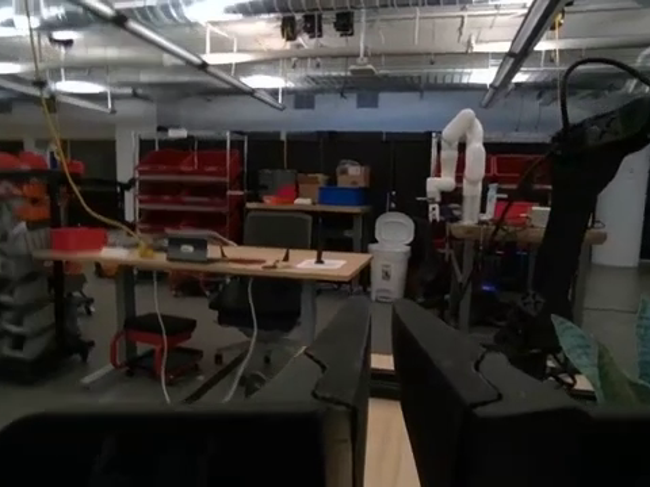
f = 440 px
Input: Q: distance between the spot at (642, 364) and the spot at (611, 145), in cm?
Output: roughly 28.4 centimeters
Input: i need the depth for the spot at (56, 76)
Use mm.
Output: roughly 5138 millimeters
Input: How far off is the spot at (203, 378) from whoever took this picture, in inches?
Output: roughly 102.8 inches
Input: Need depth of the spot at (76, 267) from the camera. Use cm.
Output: roughly 290.3 centimeters
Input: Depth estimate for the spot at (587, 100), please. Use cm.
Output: roughly 479.3 centimeters
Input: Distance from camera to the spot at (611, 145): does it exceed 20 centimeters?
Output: yes
